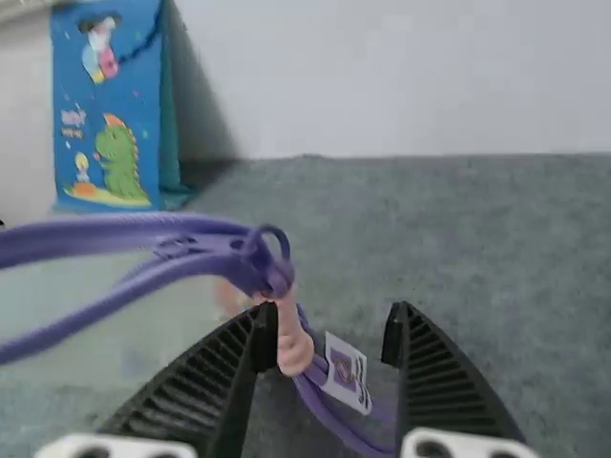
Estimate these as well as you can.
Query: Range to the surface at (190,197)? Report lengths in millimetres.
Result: 530 mm
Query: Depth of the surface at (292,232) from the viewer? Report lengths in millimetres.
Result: 421 mm
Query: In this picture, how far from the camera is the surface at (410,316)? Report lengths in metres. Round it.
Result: 0.12 m
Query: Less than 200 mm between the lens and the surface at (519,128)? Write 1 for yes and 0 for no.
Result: 0
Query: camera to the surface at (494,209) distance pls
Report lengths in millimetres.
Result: 364 mm
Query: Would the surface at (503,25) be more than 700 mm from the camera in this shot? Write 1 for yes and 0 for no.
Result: 0
